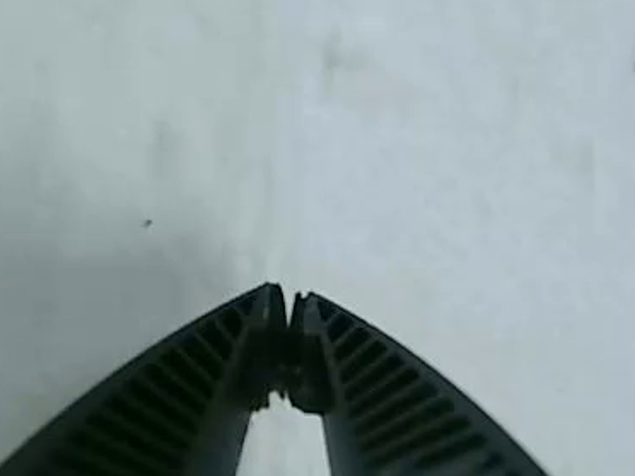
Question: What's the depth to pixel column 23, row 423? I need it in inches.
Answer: about 5.4 in

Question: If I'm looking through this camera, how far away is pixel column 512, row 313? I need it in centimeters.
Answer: about 18.2 cm

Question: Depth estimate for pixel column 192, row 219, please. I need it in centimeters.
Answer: about 14.9 cm

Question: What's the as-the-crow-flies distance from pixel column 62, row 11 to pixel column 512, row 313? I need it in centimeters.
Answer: about 11.8 cm

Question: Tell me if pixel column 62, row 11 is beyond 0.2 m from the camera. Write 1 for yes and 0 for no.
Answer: 0

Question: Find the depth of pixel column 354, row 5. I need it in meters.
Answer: about 0.162 m

